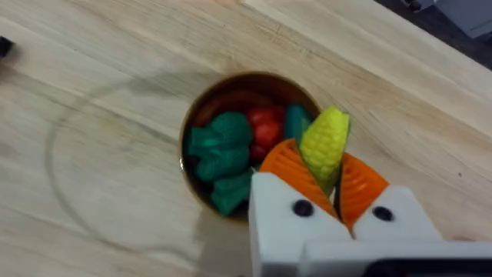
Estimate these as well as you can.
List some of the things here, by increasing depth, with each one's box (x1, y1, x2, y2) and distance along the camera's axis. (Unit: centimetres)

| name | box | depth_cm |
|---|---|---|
| teal toy vegetable | [185, 112, 253, 182] | 24.5 |
| teal toy vegetable | [211, 169, 253, 215] | 24.9 |
| teal toy vegetable | [284, 105, 312, 145] | 26.4 |
| brown bowl | [179, 72, 320, 222] | 27.9 |

